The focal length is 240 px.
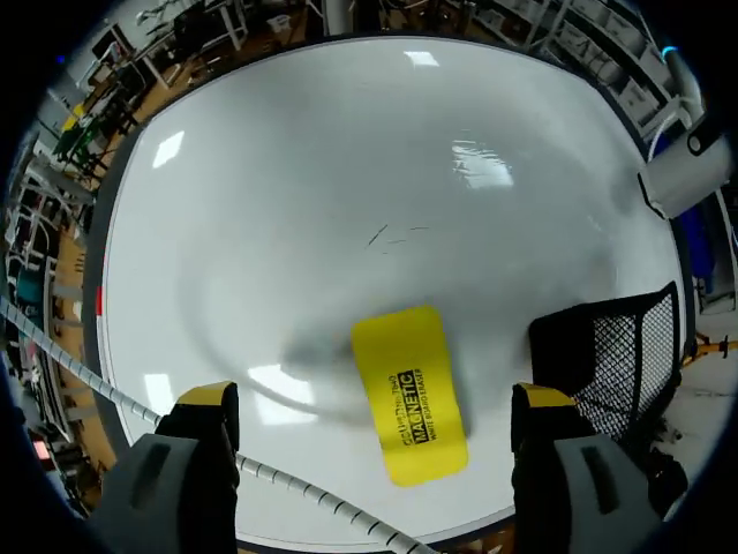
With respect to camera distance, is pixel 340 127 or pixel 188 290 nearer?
pixel 188 290

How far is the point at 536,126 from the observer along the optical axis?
181 mm

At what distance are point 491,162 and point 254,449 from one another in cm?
30.1

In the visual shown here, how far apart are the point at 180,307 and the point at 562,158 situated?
0.391 metres

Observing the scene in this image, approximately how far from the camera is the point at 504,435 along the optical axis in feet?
0.449

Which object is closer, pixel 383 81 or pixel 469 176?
pixel 469 176

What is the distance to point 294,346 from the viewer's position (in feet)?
0.493

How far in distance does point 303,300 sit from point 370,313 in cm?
4.5

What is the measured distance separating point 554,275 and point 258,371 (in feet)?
0.764

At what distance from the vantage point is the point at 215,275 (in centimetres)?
15.9

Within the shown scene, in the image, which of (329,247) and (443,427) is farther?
(329,247)

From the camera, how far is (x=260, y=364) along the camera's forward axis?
0.148 metres

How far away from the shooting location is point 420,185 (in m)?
0.167

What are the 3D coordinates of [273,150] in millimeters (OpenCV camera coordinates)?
(-87, -114, 175)

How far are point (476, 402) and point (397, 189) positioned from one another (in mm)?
160

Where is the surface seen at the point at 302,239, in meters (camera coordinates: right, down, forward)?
(-0.050, -0.030, 0.161)

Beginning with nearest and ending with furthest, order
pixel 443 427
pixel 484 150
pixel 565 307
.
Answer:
pixel 443 427 → pixel 565 307 → pixel 484 150

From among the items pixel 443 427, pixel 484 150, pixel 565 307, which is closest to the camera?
pixel 443 427

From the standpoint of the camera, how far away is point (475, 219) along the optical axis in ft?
0.532

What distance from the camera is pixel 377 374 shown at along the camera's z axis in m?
0.124

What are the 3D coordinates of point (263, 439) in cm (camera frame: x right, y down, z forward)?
(-8.2, 11.6, 13.9)

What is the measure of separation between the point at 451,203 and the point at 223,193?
18.7 cm

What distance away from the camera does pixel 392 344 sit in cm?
12.6
